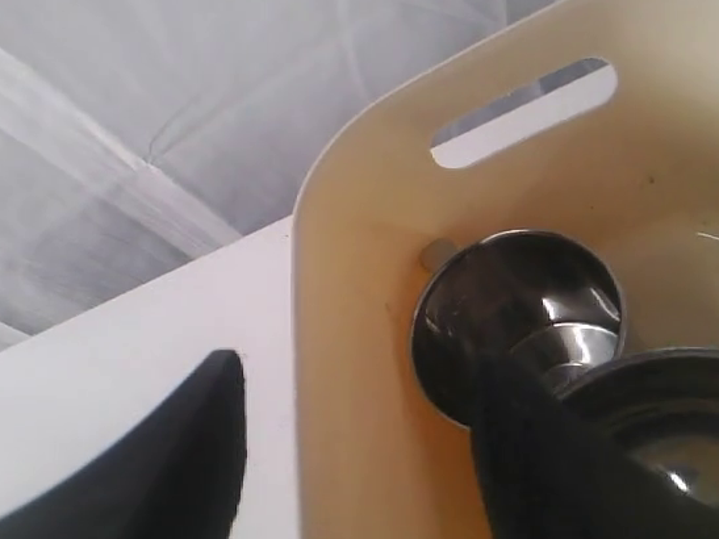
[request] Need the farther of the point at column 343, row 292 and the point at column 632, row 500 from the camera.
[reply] the point at column 343, row 292
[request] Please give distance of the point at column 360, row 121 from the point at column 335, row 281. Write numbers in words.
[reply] seven centimetres
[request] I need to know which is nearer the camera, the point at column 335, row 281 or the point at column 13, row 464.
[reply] the point at column 335, row 281
